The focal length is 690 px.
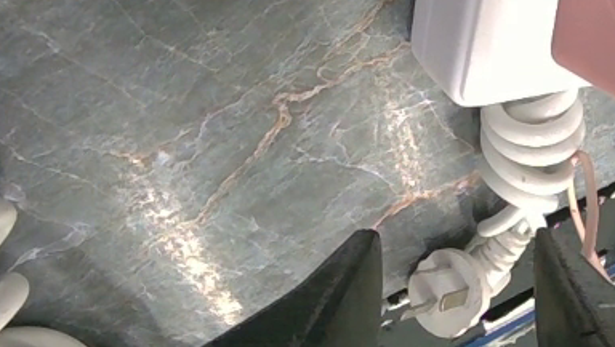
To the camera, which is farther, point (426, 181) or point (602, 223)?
point (602, 223)

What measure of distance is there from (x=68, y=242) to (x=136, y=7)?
0.237ft

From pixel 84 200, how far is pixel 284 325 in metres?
0.11

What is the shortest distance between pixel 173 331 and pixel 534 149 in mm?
132

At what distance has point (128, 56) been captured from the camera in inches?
6.81

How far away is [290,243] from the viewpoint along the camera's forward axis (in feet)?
0.77

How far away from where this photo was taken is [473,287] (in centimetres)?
24.8

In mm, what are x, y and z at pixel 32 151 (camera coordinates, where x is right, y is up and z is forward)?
(-63, 5, 182)

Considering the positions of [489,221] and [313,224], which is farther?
[489,221]

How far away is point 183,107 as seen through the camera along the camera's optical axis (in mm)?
187

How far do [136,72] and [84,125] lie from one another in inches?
0.74

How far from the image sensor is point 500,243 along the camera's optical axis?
25.4cm

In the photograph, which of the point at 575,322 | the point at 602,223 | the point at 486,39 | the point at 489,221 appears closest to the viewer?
the point at 575,322

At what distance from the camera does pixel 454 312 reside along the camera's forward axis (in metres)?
0.25

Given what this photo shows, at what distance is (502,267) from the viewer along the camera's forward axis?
25.5cm

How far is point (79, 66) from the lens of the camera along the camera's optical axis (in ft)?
0.56

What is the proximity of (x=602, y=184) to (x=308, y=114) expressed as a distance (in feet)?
0.48

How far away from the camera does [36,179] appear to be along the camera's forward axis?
18.8cm

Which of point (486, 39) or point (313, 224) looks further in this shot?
point (313, 224)

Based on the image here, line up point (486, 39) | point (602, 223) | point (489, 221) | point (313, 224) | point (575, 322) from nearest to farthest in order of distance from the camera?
point (575, 322)
point (486, 39)
point (313, 224)
point (489, 221)
point (602, 223)

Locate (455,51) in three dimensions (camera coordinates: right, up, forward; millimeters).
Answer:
(36, 30, 165)

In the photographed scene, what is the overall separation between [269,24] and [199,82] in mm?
23

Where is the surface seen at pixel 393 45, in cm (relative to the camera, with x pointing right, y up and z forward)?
(2.4, 3.6, 19.4)
